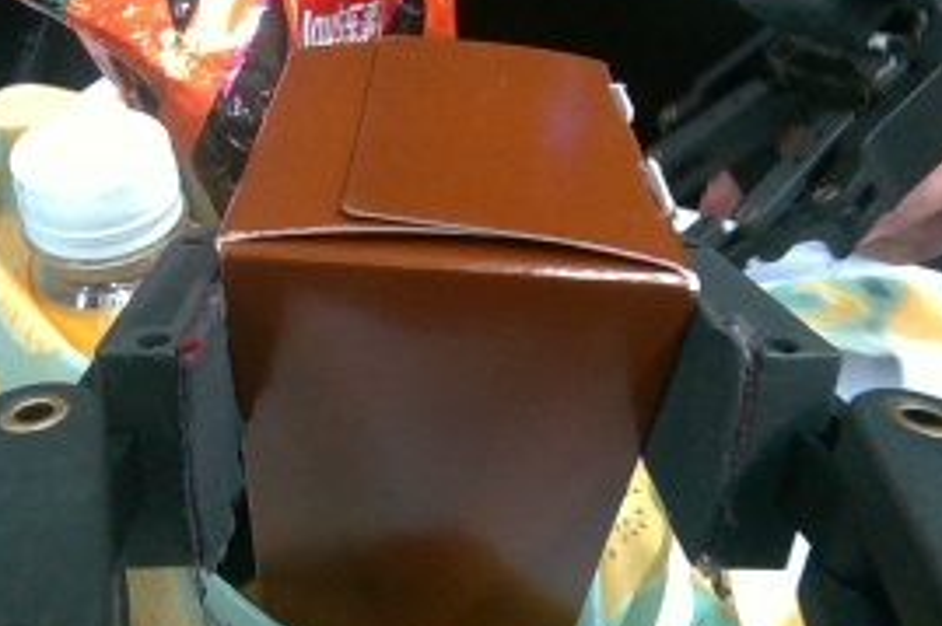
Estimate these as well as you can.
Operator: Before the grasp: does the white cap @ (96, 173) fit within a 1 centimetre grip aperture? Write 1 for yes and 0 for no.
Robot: 0
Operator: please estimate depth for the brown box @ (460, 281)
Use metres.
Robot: ~0.081 metres.
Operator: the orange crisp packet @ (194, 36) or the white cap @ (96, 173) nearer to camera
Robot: The white cap.
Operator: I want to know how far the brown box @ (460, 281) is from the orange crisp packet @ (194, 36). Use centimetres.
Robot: ~13.4 centimetres.
